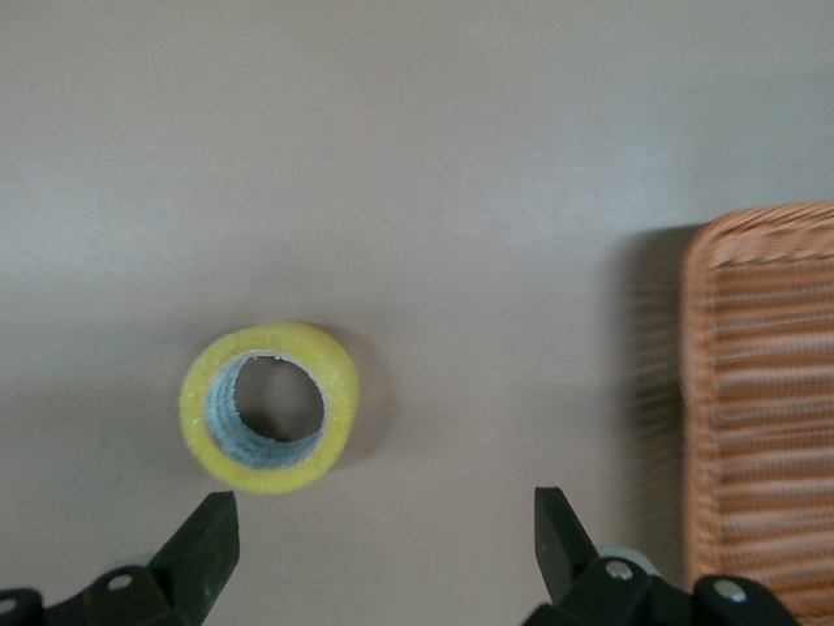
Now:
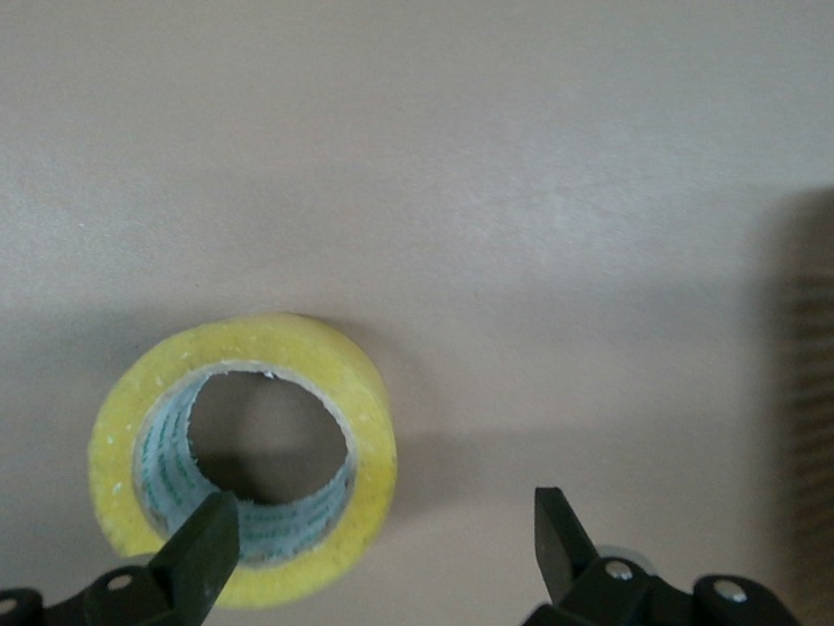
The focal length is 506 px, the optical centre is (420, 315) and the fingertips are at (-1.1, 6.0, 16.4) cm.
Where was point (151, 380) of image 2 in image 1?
[212, 361]
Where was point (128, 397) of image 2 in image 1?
[199, 371]
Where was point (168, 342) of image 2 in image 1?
[220, 340]
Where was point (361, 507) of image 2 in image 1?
[331, 437]
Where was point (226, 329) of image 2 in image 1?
[252, 332]
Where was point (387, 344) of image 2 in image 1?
[355, 340]
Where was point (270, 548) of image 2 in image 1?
[281, 460]
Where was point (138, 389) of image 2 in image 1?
[205, 366]
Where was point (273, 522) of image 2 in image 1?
[284, 449]
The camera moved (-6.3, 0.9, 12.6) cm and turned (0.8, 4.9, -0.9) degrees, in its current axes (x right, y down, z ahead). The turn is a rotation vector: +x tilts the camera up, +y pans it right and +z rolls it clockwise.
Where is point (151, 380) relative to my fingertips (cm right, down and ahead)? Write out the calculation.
In image 1: (212, 361)
Lens distortion: small, but the point shifts too little to triangulate reliably
Depth: about 17.7 cm
Right of the camera = (x - centre x) * depth / focal length = (151 - 420) * 17.7 / 506 = -9.4 cm
Down from the camera = (y - centre y) * depth / focal length = (380 - 315) * 17.7 / 506 = 2.3 cm
Offset = (right, down, depth) - fingertips = (-9.4, 2.3, 17.7) - (-1.1, 6.0, 16.4) = (-8.3, -3.7, 1.3) cm
Is that point where the fingertips would close? no
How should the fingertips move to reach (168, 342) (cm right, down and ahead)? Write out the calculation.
In image 1: (220, 340)
Lens distortion: small
With the camera's turn undone = (220, 340) rotated by (-0.8, -4.9, 0.9) degrees = (167, 345)
Shift in y = 345 - 342 = 3 px, too small to triangulate
Depth: about 17.6 cm
Right of the camera = (x - centre x) * depth / focal length = (168 - 420) * 17.6 / 506 = -8.8 cm
Down from the camera = (y - centre y) * depth / focal length = (342 - 315) * 17.6 / 506 = 0.9 cm
Offset = (right, down, depth) - fingertips = (-8.8, 0.9, 17.6) - (-1.1, 6.0, 16.4) = (-7.7, -5.1, 1.2) cm
Is that point where the fingertips would close? no
